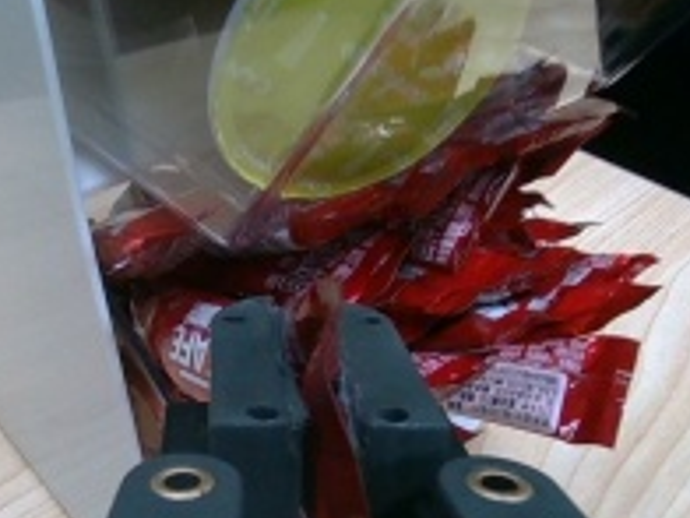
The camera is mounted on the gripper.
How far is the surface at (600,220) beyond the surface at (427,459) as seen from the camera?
0.334 m
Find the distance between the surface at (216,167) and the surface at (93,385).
0.070 m
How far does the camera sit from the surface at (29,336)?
0.180 m
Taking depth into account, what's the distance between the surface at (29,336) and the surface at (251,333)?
0.105 m
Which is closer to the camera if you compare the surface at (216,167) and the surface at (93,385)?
the surface at (216,167)
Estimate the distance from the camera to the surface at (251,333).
0.099 m
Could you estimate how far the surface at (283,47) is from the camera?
0.102 m
